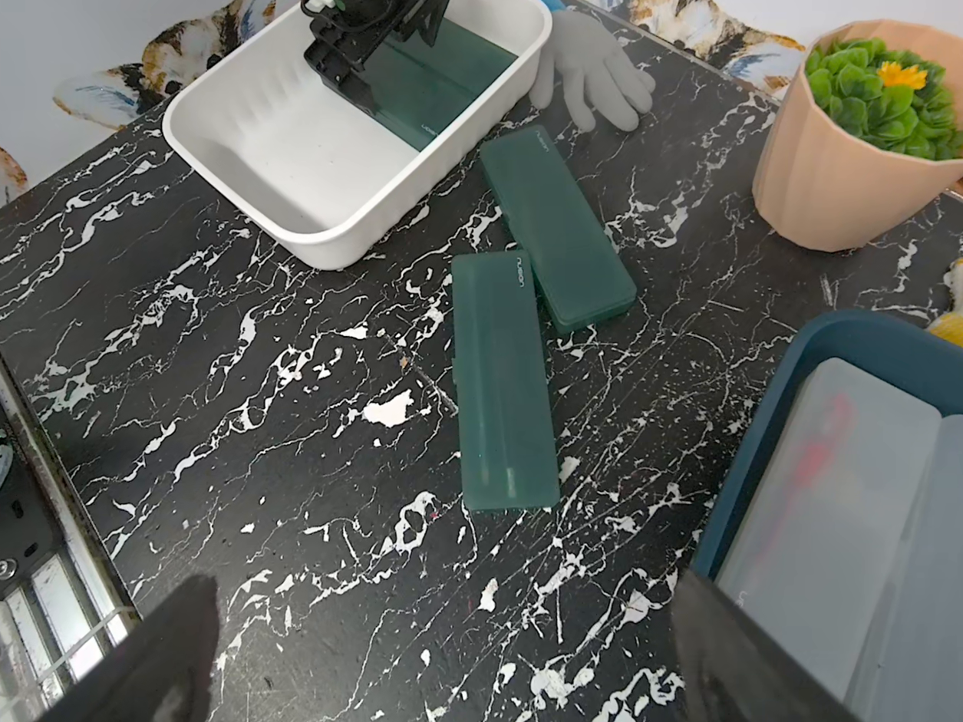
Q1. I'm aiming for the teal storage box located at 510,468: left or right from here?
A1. right

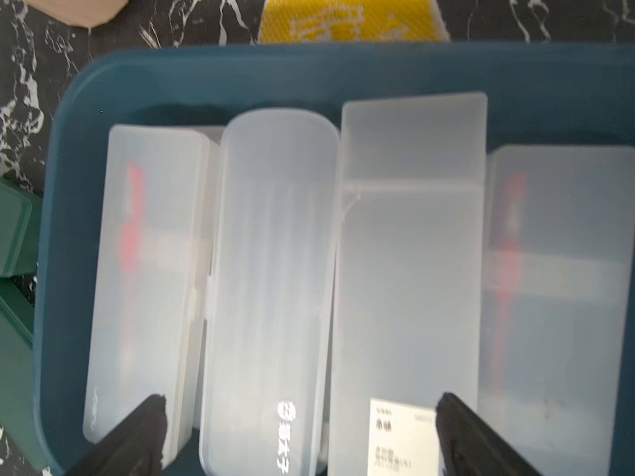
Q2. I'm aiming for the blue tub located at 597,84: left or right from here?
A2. right

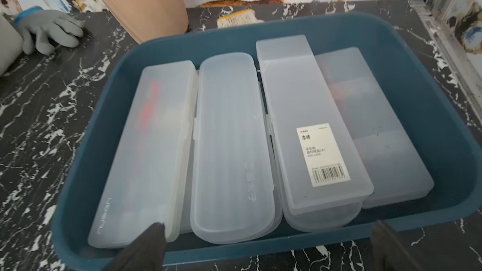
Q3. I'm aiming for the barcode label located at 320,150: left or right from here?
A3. right

